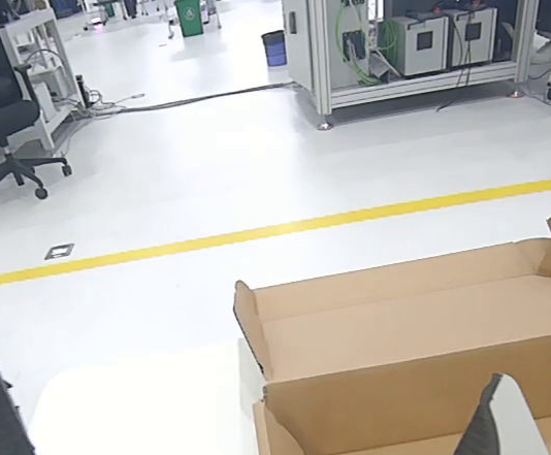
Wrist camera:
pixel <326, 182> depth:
9 feet
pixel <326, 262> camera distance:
7 feet
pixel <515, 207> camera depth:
7 feet
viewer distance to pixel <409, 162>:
9 feet
